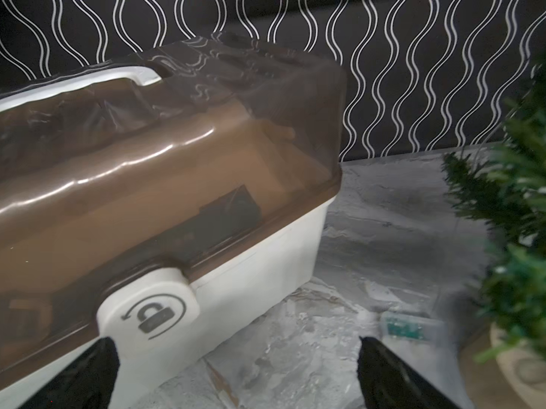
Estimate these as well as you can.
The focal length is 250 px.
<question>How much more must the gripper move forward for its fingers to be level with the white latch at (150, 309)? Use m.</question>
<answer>0.033 m in the pointing direction.</answer>
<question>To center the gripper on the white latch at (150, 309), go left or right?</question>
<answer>That's left.</answer>
